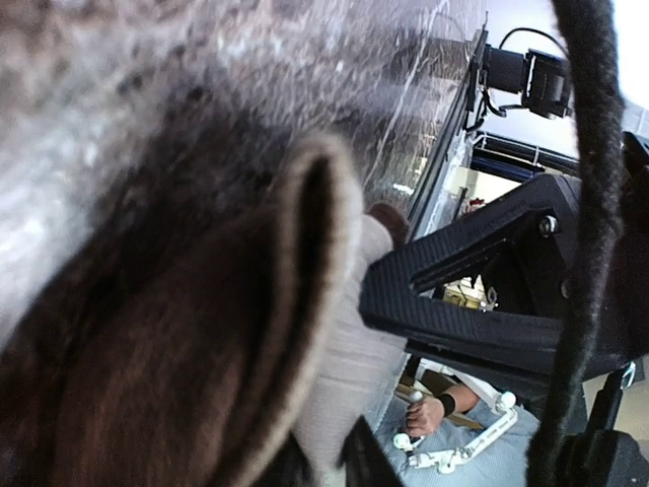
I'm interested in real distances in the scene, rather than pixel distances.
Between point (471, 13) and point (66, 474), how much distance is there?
1.285 ft

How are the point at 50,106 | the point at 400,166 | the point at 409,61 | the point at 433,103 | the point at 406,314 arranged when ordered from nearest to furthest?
the point at 50,106 < the point at 406,314 < the point at 409,61 < the point at 400,166 < the point at 433,103

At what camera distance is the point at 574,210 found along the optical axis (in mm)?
91

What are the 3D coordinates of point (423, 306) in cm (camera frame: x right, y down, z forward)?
(2.6, 1.5, 8.2)

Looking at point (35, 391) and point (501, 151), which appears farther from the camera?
point (501, 151)

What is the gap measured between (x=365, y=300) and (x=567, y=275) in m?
0.066

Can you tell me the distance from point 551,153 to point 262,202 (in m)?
0.810

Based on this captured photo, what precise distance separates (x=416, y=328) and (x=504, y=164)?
0.791 meters

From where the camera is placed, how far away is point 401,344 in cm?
8.7

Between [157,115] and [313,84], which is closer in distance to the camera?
[157,115]

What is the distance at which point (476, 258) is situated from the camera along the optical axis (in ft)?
0.316

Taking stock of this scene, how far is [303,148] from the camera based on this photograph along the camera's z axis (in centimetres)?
7.0

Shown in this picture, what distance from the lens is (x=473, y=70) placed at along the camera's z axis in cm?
34.6

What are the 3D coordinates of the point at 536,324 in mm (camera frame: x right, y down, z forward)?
(56, 20, 75)

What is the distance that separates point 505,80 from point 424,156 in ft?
1.062

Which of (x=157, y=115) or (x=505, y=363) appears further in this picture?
(x=505, y=363)

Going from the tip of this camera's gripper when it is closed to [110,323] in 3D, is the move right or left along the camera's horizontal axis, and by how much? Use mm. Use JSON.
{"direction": "left", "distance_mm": 28}

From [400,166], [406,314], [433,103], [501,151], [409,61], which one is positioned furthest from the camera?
[501,151]

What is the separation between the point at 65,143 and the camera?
2.7 centimetres

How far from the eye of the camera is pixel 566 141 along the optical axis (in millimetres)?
602

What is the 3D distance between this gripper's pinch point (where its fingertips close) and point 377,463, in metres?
0.031

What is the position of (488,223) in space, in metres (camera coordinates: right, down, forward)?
(0.050, -0.006, 0.094)

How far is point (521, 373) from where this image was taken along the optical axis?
74 millimetres

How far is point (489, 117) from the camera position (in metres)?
0.683

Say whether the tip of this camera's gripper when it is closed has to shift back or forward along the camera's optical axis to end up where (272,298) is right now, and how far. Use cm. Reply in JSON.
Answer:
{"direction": "back", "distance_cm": 3.5}

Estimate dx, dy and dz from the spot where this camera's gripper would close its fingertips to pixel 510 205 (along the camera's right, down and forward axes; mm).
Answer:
(58, -64, 5)

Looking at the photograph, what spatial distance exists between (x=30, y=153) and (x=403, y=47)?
0.396ft
